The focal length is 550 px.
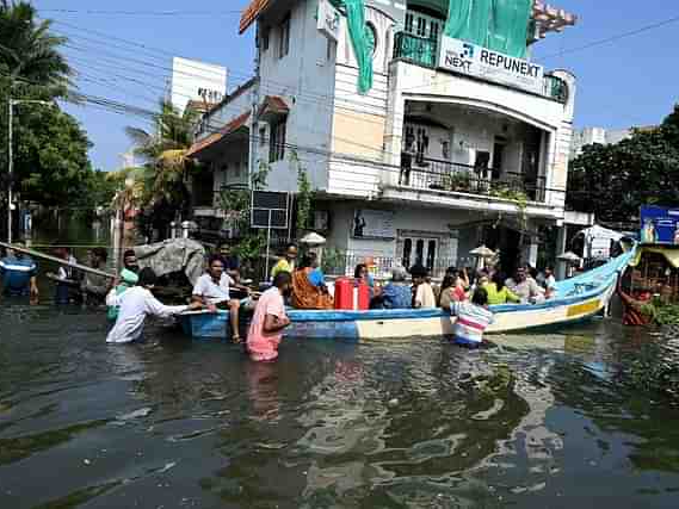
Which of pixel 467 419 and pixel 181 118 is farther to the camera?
pixel 181 118

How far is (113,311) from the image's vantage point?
9.71 meters

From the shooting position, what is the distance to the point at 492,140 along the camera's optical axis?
68.7 feet

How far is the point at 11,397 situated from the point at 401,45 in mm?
14659

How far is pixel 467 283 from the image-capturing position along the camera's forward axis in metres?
13.5

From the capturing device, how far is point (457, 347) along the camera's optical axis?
10.5 m

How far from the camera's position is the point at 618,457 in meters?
5.82

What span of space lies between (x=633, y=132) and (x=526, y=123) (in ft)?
53.3

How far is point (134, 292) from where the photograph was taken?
8.20 metres

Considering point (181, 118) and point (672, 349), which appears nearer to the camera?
point (672, 349)

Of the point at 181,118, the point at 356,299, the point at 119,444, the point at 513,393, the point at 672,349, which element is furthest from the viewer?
the point at 181,118

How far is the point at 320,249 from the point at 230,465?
42.3 feet

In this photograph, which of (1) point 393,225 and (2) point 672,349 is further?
(1) point 393,225

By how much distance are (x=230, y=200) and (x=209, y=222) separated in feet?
30.8

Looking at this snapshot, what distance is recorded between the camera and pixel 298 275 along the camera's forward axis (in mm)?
10487

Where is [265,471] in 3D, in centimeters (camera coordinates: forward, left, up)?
(483, 65, -189)

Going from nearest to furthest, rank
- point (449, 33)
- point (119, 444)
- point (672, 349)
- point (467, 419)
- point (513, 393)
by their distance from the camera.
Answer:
1. point (119, 444)
2. point (467, 419)
3. point (513, 393)
4. point (672, 349)
5. point (449, 33)

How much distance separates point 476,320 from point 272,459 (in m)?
5.97

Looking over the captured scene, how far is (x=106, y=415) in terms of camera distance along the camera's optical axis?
5.81 meters

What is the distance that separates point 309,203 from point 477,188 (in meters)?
5.91

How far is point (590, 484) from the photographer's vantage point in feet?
16.7

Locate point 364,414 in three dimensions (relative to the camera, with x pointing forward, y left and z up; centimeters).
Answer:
(646, -29, -186)

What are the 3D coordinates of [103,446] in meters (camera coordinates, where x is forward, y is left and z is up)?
(5.08, 2.17, -1.77)
